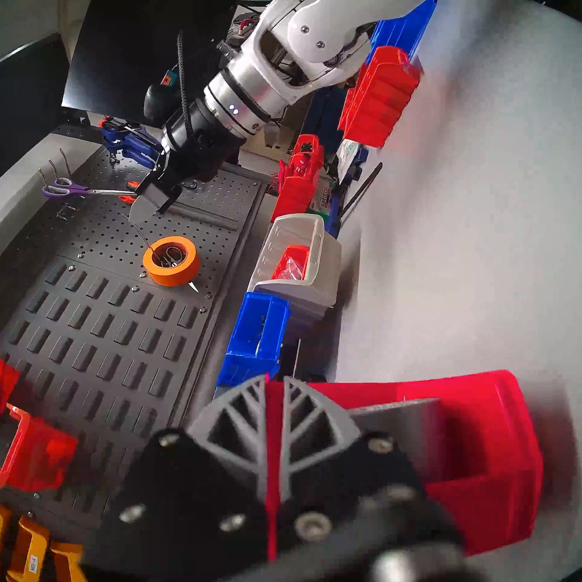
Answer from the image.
<question>From which side should air be blown at the tape roll to move it away from the photo's middle, left or right?</question>
<answer>right</answer>
<question>For someone behind the camera facing the same way, is the tape roll on their right-hand side?</question>
<answer>no</answer>
